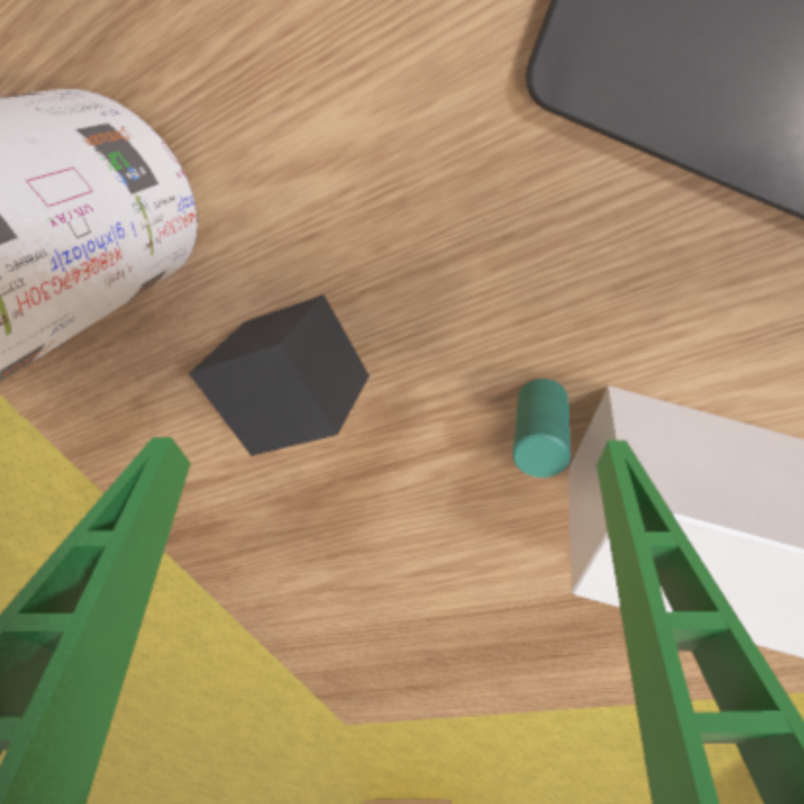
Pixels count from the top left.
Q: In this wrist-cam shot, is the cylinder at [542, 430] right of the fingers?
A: Yes.
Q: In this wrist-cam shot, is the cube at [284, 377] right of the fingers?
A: No.
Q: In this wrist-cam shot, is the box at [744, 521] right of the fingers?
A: Yes.
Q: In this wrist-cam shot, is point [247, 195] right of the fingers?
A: No.
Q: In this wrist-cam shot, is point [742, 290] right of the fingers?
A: Yes.
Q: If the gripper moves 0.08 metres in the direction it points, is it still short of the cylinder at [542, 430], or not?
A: No.
